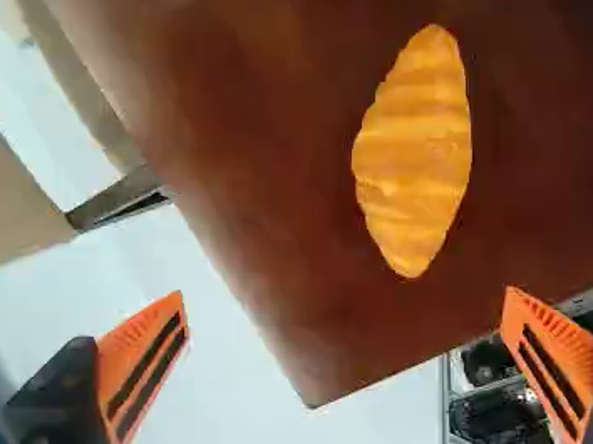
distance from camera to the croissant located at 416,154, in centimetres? 21.3 centimetres from the camera.
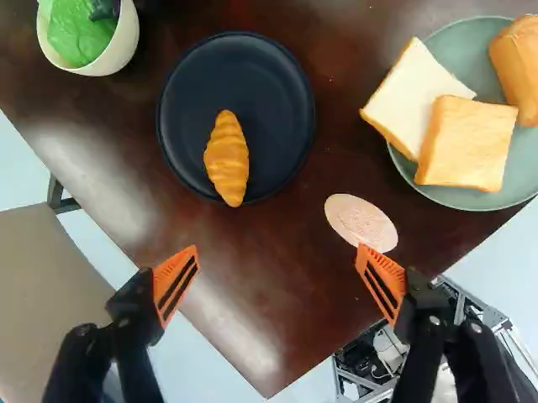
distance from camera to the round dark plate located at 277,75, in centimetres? 30.5 centimetres from the camera.
